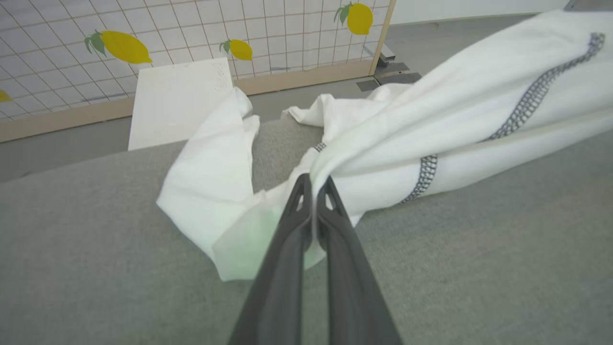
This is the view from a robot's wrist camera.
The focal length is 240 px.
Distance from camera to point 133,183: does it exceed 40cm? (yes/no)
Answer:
no
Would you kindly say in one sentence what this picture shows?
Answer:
The picture shows a robotic gripper holding white cloth with grey patterned bands over a grey surface.
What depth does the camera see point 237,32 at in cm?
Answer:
approximately 57.7cm
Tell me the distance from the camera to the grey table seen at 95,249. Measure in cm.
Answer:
approximately 14.7cm
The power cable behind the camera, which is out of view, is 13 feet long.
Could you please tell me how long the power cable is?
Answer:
13 feet long
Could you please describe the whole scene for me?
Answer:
A dark two-fingered gripper is pinching a piece of white fabric with grey patterned bands above a flat grey surface. The fabric stretches off toward the upper right, while a loose part of it lies on the surface. Behind it are a white rectangular piece and a light panel with a grid pattern and yellow lemon designs.
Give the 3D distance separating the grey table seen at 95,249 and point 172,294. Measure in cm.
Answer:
approximately 6.6cm
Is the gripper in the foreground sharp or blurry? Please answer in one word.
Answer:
Blurry
